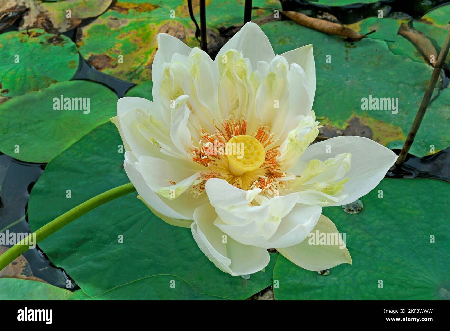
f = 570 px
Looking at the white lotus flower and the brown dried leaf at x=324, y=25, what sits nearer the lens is the white lotus flower.
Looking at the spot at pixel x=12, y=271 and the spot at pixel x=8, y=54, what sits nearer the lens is the spot at pixel x=12, y=271.
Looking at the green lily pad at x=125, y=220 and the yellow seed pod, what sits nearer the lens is the yellow seed pod.
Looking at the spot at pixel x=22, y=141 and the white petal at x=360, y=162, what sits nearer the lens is the white petal at x=360, y=162.
